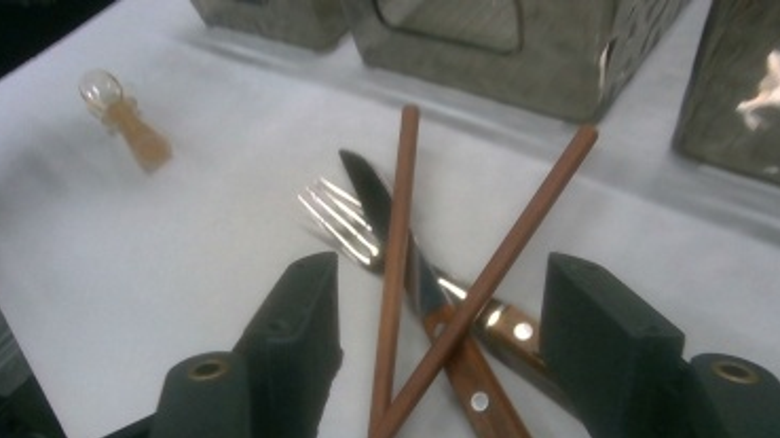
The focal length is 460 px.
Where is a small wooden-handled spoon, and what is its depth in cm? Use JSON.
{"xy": [125, 121], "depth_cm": 29.6}
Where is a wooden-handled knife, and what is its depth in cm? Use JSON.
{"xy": [375, 199], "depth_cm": 20.6}
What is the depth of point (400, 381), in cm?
16.7
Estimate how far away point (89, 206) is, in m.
0.276
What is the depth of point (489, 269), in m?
0.159
